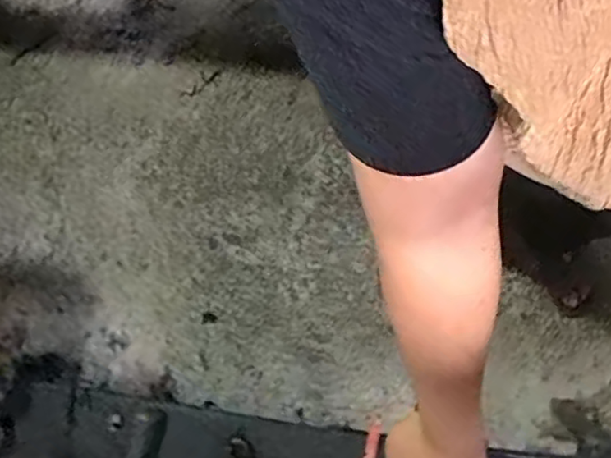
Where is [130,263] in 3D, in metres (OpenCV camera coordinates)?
(-0.346, 0.061, 1.427)

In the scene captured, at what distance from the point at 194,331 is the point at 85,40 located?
2.263 ft

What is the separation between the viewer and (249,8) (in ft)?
4.858

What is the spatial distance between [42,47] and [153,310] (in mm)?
654

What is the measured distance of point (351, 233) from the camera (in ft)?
4.423

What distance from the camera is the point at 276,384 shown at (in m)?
1.304

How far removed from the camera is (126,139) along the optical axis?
1470mm

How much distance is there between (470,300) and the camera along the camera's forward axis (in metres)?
0.383

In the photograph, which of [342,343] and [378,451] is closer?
[378,451]

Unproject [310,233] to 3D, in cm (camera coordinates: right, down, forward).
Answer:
(1.4, 0.5, 136.1)

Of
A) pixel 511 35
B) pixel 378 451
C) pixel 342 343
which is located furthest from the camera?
pixel 342 343

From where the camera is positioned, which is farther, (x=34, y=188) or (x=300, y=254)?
(x=34, y=188)

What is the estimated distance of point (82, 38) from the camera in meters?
1.513

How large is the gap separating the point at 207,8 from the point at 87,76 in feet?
0.979

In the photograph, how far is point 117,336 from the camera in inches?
55.21

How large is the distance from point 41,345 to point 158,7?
2.434 feet

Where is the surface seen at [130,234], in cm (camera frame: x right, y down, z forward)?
(-35.2, 0.3, 144.2)

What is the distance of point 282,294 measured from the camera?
52.84 inches

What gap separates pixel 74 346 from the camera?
1392mm

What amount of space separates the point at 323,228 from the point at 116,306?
43.8 cm

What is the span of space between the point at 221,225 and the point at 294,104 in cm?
29.7

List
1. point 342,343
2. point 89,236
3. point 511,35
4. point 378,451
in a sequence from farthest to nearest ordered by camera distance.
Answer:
point 89,236
point 342,343
point 378,451
point 511,35

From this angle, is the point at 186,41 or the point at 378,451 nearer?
the point at 378,451
